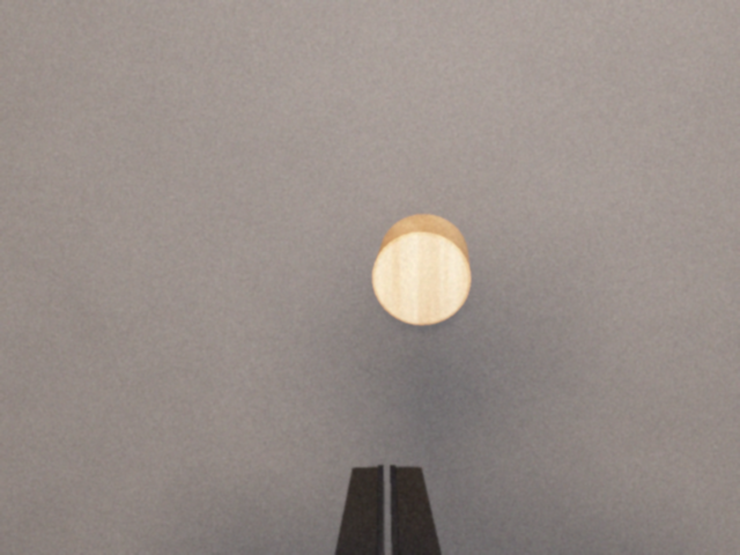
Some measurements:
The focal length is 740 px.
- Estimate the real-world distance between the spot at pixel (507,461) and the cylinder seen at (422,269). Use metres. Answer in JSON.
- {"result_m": 0.094}
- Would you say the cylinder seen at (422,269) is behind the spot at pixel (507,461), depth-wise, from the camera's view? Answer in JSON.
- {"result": false}
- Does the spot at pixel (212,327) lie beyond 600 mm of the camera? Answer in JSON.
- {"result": false}
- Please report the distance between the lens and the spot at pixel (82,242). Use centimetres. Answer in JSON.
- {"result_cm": 27.2}
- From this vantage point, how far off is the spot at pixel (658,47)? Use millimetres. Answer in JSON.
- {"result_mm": 231}
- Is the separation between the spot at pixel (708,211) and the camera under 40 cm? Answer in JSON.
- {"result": true}
